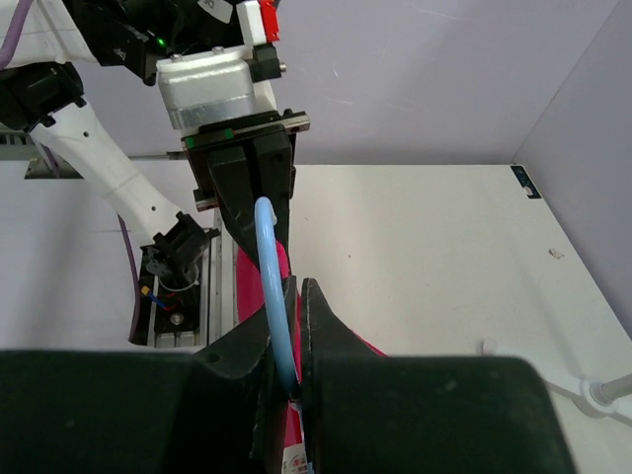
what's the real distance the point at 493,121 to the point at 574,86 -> Around 16.3cm.
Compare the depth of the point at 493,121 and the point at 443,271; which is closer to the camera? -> The point at 443,271.
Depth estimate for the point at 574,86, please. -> Around 79.2cm.
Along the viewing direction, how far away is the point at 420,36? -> Around 69.6cm.
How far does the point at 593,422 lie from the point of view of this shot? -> Around 60.1cm.
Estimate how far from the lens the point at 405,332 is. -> Around 65.8cm.
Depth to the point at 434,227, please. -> Around 80.7cm.
